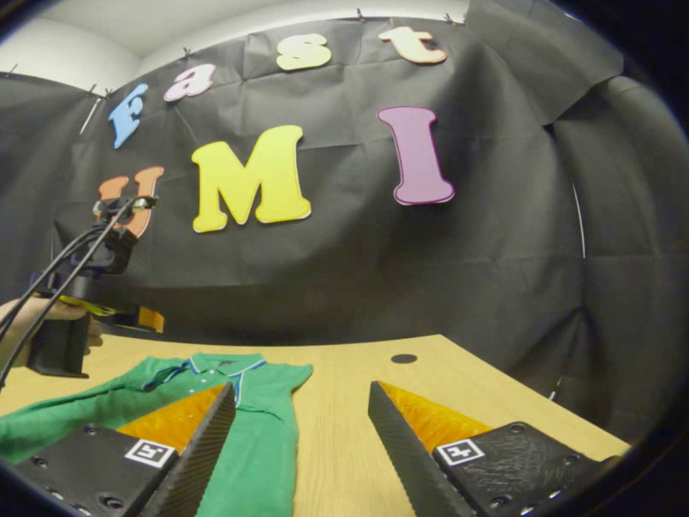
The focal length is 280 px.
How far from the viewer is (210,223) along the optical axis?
2.218 feet

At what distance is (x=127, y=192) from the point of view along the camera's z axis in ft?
2.260

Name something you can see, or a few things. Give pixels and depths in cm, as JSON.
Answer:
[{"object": "bare table", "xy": [343, 464], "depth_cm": 21.5}, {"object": "shirt", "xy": [258, 447], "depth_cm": 23.6}]

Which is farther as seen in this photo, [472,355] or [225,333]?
[225,333]

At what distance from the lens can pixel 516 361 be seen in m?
0.567

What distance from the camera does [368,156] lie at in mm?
649

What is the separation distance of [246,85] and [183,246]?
0.652m

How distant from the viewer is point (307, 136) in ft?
2.212

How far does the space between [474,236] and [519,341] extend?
0.329 meters

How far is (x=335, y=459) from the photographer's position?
22.5 centimetres

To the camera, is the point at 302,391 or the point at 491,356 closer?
the point at 302,391

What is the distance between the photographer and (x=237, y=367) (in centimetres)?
47.1

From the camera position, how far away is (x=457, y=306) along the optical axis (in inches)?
25.10

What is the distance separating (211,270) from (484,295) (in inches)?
27.87

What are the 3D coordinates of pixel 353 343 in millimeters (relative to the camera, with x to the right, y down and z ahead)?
(29, 247, 672)

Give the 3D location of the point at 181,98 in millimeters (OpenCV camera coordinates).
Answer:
(-567, -691, 704)

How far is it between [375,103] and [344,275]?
56.0cm

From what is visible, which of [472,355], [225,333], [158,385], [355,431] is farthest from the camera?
[225,333]
